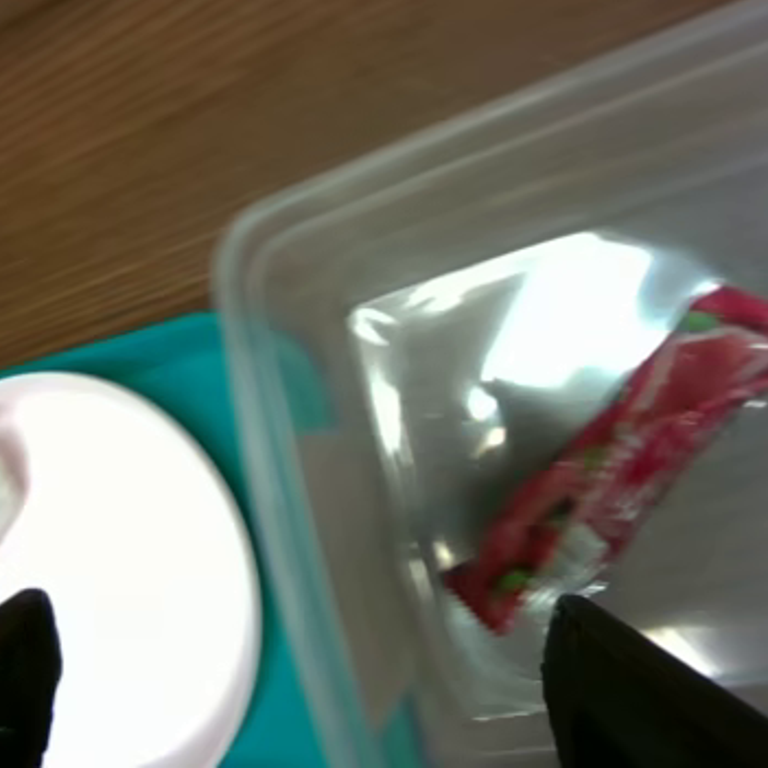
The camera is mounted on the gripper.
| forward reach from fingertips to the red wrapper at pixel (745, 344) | 14 cm. |
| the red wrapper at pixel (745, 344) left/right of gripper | Right. |
